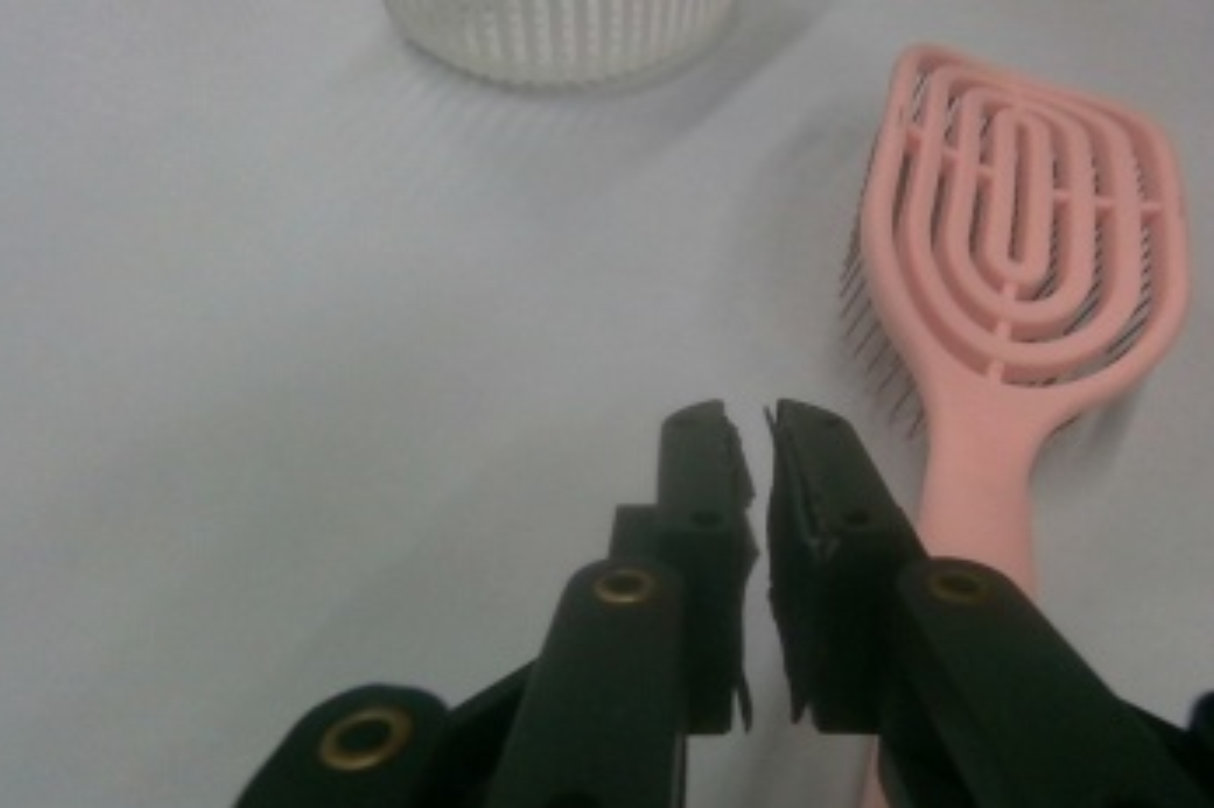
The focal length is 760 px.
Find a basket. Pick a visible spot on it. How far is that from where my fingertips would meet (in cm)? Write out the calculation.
Where the fingertips would meet: pixel (744, 463), depth ≈ 11.2 cm
Basket: pixel (558, 33), depth ≈ 21.0 cm
Forward = object depth − fingertip depth = 21.0 − 11.2 = 9.8 cm
Right of the fingertips ≈ -4.2 cm
Down from the fingertips ≈ -11.4 cm
Total distance = √(forward² + right² + down²) = √(9.8² + (-4.2)² + (-11.4)²) = 15.6 cm
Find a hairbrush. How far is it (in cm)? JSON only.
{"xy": [1016, 246], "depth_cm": 16.9}
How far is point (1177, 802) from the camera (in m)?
0.048
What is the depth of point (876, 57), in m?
0.255
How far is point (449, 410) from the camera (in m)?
0.168
